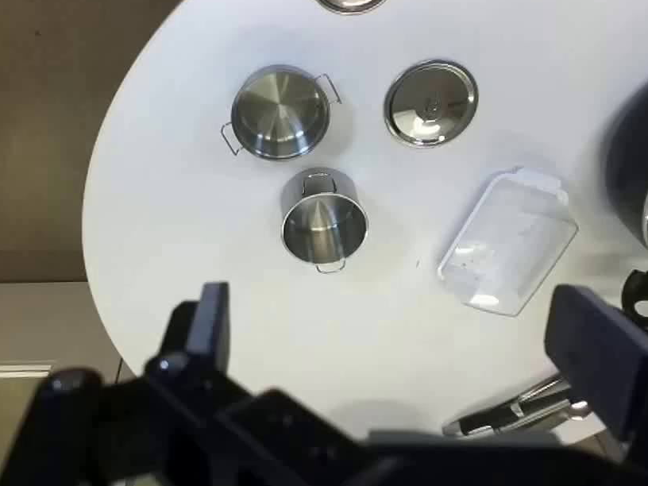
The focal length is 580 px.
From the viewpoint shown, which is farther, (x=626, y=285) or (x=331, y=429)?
(x=626, y=285)

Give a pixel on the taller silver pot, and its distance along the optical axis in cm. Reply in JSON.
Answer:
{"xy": [323, 226], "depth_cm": 67.4}

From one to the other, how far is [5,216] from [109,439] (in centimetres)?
170.0

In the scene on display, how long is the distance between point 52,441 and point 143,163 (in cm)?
59.0

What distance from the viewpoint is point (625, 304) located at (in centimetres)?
80.8

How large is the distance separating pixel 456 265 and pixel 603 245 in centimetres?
18.2

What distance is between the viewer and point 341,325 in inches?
31.47

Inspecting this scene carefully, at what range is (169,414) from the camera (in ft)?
0.347

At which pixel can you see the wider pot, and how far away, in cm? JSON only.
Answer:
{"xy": [280, 112], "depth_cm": 62.0}

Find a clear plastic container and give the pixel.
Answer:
(502,241)

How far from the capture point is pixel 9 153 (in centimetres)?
146.4

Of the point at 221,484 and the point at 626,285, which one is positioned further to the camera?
the point at 626,285

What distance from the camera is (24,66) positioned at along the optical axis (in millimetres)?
1341

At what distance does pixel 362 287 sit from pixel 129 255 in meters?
0.300

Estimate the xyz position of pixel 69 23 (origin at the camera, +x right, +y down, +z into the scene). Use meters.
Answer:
(-0.585, -0.505, 1.297)

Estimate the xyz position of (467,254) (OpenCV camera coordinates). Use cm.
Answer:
(17.8, 1.4, 74.7)

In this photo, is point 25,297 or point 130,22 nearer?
point 130,22

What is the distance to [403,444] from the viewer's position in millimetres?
99

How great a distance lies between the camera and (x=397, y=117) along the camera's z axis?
635 mm

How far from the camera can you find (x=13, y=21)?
4.211 feet
